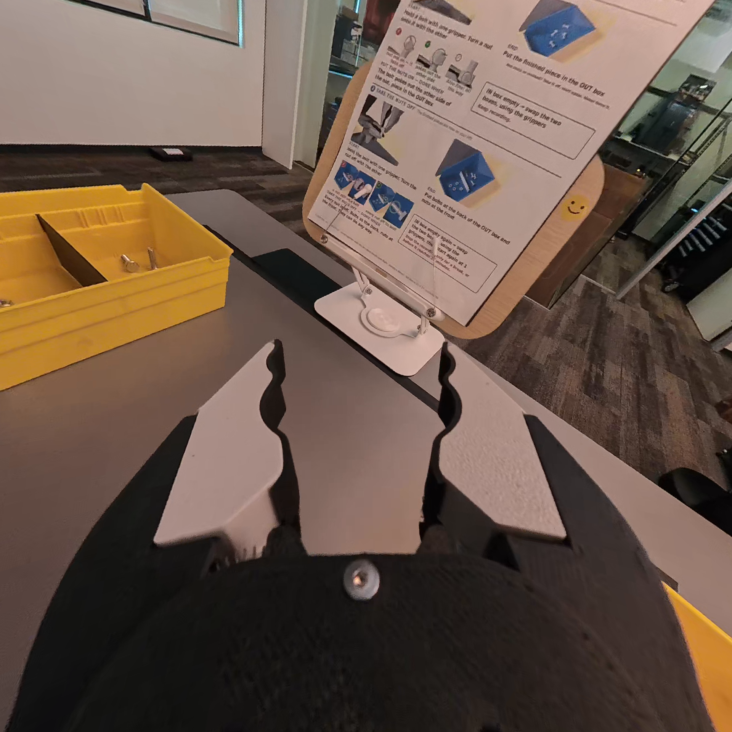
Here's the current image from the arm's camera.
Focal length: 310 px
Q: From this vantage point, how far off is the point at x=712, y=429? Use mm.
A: Its depth is about 1999 mm.
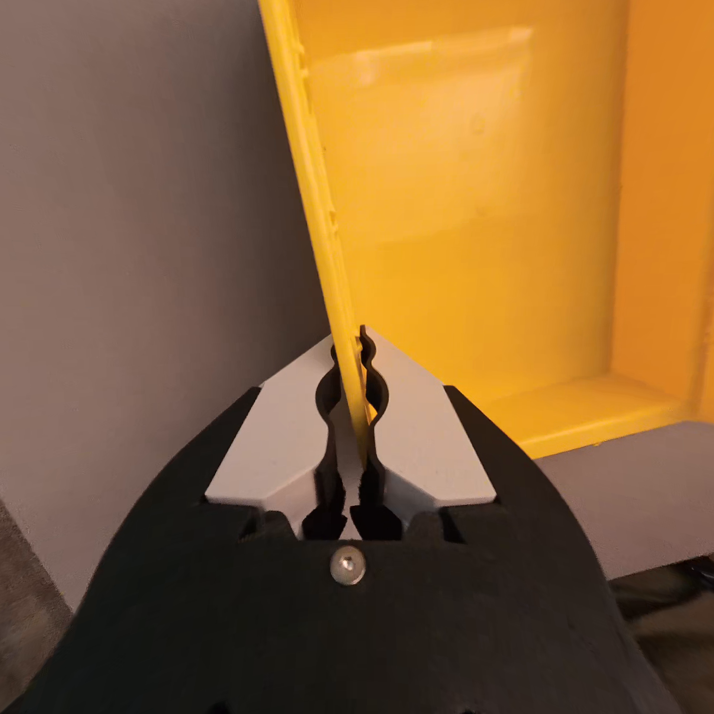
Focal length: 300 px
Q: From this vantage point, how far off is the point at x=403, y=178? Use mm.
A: Its depth is about 173 mm.
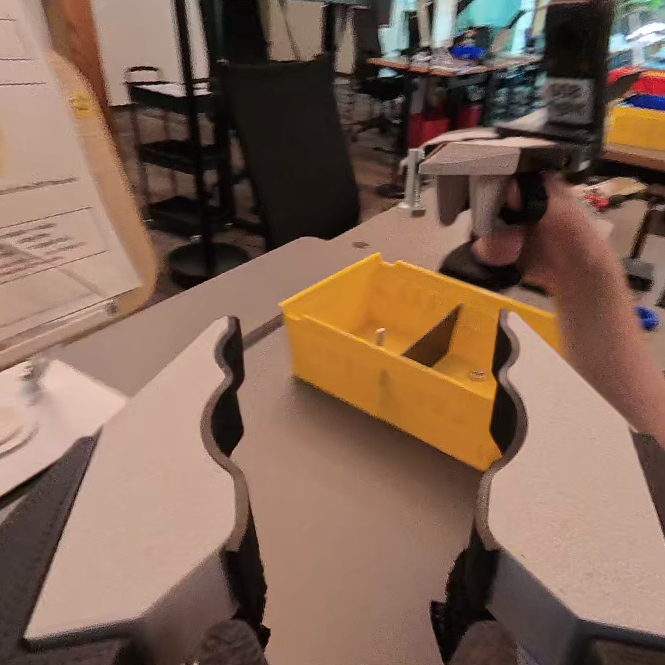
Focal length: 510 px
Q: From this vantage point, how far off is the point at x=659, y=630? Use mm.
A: Its depth is about 55 mm.
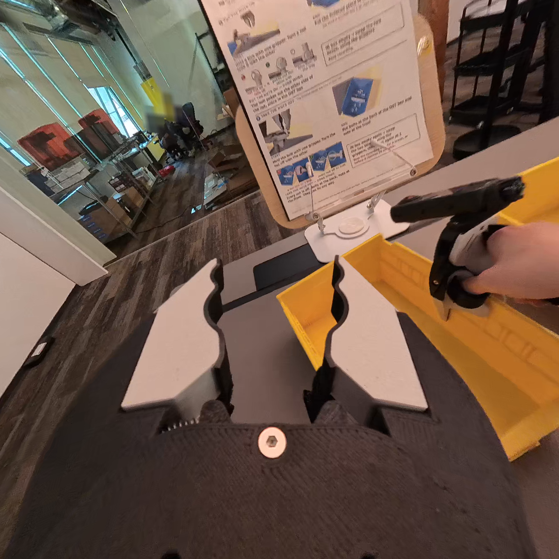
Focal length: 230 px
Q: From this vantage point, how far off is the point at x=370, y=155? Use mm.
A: Its depth is about 425 mm.
